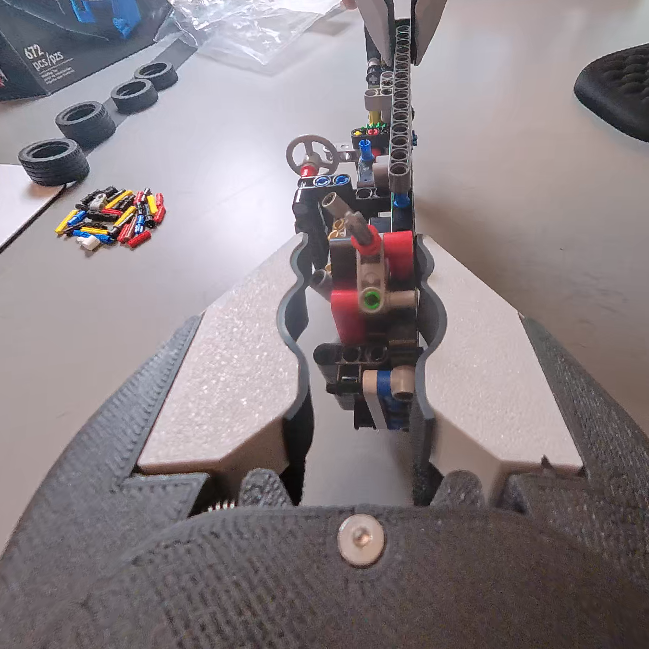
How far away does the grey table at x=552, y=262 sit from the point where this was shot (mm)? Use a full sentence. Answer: From where the picture was taken, the grey table at x=552, y=262 is about 217 mm away.
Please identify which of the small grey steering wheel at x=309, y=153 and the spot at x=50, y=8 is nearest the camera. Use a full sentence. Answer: The small grey steering wheel at x=309, y=153 and the spot at x=50, y=8 differ in depth, and the closer of them is the small grey steering wheel at x=309, y=153.
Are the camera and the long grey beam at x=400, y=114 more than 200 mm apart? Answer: no
